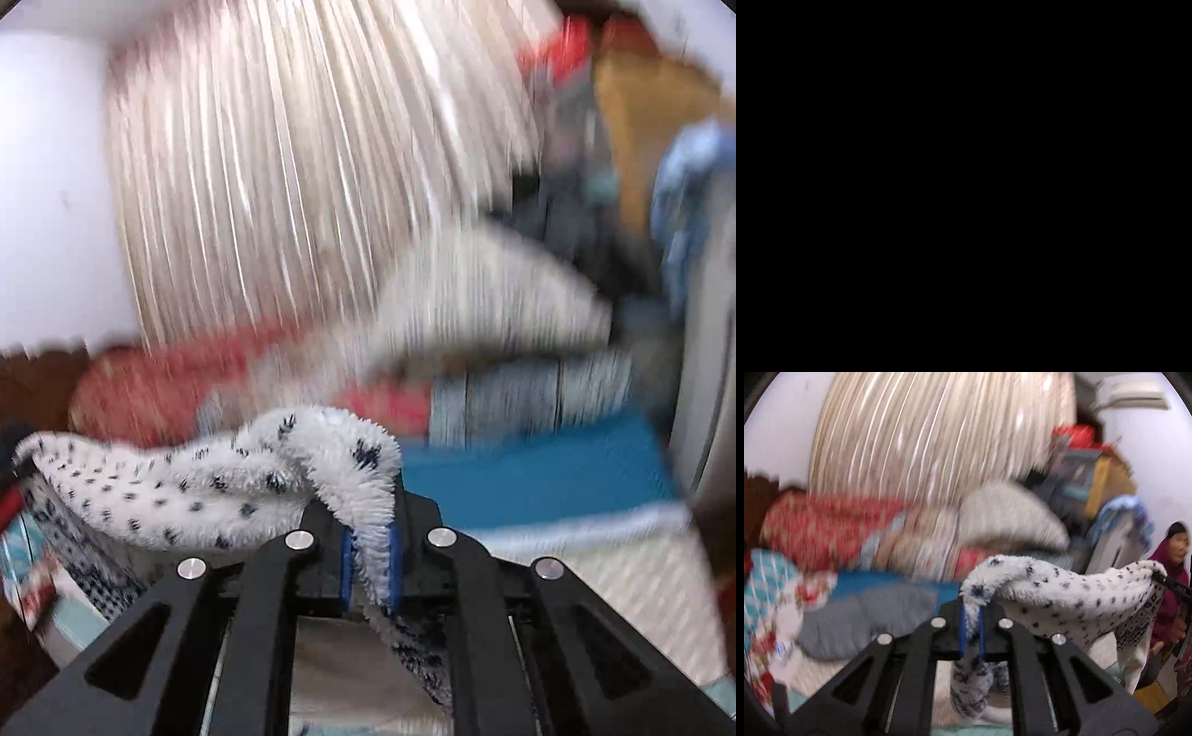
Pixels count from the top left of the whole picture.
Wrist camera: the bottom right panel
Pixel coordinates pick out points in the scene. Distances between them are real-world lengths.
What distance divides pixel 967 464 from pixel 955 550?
74.7 centimetres

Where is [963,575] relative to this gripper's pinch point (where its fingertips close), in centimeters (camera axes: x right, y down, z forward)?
(-2.7, 7.4, 64.1)

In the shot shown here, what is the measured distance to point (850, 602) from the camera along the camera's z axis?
443 mm

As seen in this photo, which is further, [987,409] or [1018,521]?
[987,409]

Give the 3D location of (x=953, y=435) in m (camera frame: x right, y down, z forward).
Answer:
(-0.116, -0.860, 1.073)

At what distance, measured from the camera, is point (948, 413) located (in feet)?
3.245

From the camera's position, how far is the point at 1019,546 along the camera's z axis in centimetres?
88.5

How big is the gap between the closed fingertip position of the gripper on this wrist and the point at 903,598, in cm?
47.5

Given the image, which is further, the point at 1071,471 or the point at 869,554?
the point at 1071,471

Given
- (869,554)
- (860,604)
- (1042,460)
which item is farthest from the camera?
(1042,460)

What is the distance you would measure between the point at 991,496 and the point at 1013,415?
823 mm

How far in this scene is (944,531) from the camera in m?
1.022

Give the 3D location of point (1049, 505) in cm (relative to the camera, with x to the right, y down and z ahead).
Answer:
(53.5, -30.7, 104.5)

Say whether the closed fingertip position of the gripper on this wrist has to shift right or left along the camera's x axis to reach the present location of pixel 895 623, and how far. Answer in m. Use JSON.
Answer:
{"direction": "left", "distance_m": 0.214}

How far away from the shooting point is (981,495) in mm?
1207

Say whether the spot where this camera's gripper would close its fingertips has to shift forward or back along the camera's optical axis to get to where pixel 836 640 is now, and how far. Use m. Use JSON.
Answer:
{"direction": "forward", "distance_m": 0.183}

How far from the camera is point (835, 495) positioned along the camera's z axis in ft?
3.306

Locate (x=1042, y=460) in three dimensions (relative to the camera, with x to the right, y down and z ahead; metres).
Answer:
(0.660, -0.817, 1.316)

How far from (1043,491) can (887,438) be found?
1.225 meters

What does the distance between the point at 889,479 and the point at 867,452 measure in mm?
302

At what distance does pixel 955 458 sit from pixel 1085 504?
98.5 cm

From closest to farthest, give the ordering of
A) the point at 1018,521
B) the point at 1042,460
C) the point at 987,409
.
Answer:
the point at 1018,521 → the point at 987,409 → the point at 1042,460

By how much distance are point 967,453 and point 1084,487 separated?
0.895 m

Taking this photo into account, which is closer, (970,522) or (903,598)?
(903,598)

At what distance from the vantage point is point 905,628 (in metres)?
0.431

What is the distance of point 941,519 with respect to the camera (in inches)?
43.27

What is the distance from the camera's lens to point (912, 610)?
19.91 inches
